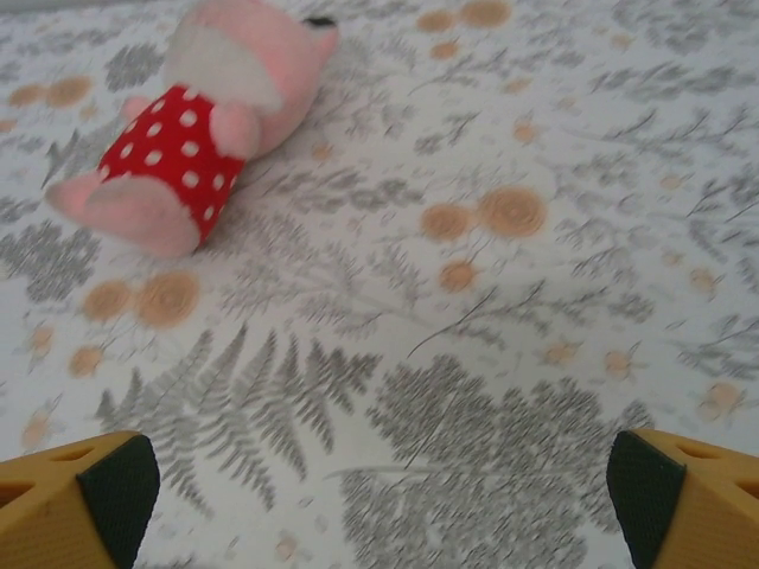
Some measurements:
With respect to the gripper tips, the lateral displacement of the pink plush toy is 7.9 cm left.
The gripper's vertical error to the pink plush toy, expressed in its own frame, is 6.6 cm up.
